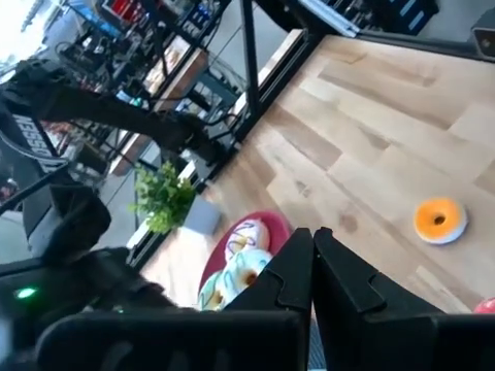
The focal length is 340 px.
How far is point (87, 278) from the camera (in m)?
0.309
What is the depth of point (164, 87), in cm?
172.8
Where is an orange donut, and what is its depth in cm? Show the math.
Pixel: (441, 217)
Edges: (414, 221), (467, 221)
Span in the image = 467 - 414 = 53 px
Actual span ~ 4.9 cm
Distance from the camera = focal length * actual span / span in the image = 340 * 4.9 / 53 = 31.4 cm
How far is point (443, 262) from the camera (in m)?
0.318
